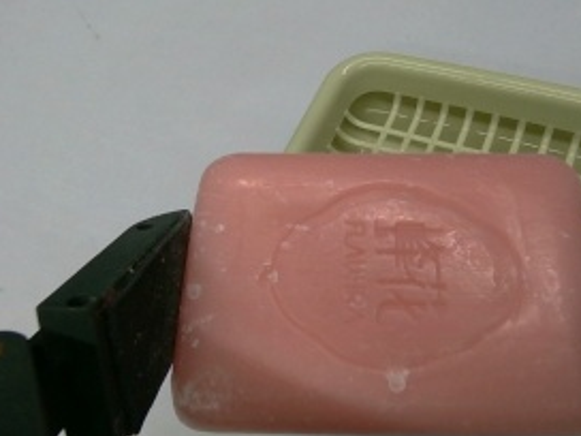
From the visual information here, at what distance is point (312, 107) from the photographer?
0.586 feet

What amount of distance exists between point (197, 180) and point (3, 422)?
167 millimetres

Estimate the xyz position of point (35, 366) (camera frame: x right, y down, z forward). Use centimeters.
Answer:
(-3.5, 2.1, 6.8)

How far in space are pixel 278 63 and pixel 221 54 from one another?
0.034 meters

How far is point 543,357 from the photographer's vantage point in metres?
0.072

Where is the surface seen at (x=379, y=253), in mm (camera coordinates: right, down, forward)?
(16, 6, 82)

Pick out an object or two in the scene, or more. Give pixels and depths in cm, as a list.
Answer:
- pale green soap dish (490,125): 17.1 cm

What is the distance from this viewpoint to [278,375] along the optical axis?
0.077m

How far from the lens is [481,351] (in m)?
0.073

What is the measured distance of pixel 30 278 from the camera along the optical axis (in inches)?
8.45

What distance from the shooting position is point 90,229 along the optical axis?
0.219 metres

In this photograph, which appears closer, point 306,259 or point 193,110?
point 306,259

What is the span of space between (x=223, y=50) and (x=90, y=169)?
91 mm

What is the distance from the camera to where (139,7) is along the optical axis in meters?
0.289

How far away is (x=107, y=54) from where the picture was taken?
0.276 m

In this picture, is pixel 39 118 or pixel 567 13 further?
pixel 39 118
